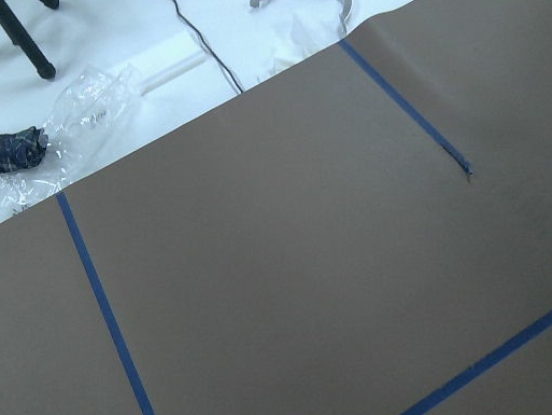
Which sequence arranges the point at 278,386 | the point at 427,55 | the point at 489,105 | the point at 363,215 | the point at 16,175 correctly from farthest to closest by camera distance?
the point at 16,175
the point at 427,55
the point at 489,105
the point at 363,215
the point at 278,386

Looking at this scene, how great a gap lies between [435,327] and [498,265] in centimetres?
8.9

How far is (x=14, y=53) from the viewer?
2.840 ft

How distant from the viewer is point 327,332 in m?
0.48

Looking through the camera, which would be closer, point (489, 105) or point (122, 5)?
point (489, 105)

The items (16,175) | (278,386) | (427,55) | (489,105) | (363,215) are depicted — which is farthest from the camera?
(16,175)

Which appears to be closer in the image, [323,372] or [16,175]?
[323,372]

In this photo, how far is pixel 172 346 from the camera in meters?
0.48

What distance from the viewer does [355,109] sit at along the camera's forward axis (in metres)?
0.60

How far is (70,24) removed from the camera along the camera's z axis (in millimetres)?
887

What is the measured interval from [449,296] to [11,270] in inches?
18.05

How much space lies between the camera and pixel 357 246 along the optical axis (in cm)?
51.4

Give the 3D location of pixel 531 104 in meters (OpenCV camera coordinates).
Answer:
(0.287, -0.117, 0.576)

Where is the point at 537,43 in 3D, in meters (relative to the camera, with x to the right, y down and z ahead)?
(0.317, -0.199, 0.617)

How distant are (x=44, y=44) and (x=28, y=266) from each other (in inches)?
19.82

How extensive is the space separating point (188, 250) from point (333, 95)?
10.14 inches

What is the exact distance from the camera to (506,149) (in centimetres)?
55.1

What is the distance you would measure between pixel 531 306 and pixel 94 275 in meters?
0.43

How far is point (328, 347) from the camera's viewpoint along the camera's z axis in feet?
1.54

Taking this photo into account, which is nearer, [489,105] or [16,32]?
[489,105]

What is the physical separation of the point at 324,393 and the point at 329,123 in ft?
0.99

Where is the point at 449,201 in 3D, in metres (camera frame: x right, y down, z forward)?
(0.179, -0.007, 0.528)

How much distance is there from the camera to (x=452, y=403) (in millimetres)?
436
